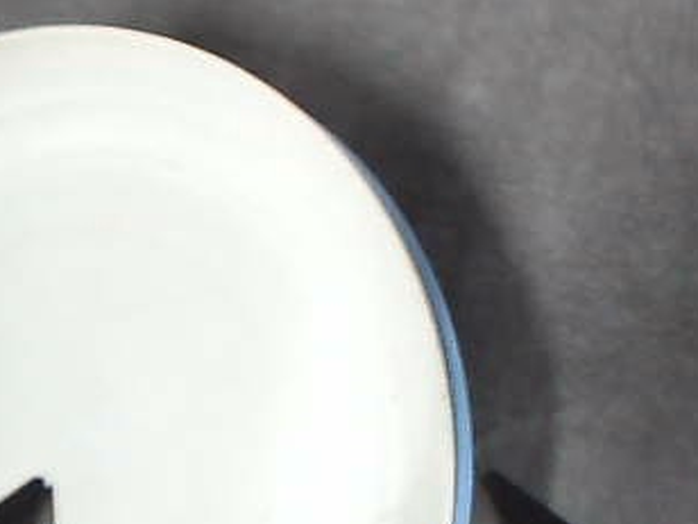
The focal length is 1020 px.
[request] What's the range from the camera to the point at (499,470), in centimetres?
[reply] 22.0 cm
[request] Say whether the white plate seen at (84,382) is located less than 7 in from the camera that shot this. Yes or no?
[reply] No
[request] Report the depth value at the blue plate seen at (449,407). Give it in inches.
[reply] 7.8 in
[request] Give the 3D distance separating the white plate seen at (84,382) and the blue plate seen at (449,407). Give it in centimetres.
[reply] 10.1 cm
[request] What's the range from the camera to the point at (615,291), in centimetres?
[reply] 22.1 cm
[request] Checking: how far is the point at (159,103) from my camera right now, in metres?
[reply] 0.248 m
